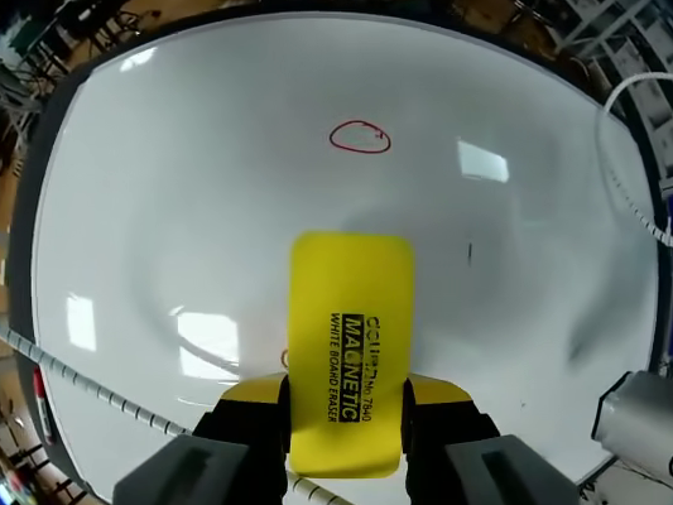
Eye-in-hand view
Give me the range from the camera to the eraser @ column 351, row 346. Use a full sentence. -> The eraser @ column 351, row 346 is at a depth of 8.9cm.
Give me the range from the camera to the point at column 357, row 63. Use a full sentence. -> The point at column 357, row 63 is at a depth of 18.1cm.
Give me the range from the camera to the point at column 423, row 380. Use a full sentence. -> The point at column 423, row 380 is at a depth of 8.7cm.
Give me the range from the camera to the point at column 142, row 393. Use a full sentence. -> The point at column 142, row 393 is at a depth of 14.8cm.
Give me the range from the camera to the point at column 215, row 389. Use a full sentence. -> The point at column 215, row 389 is at a depth of 15.2cm.
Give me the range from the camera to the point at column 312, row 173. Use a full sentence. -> The point at column 312, row 173 is at a depth of 16.9cm.
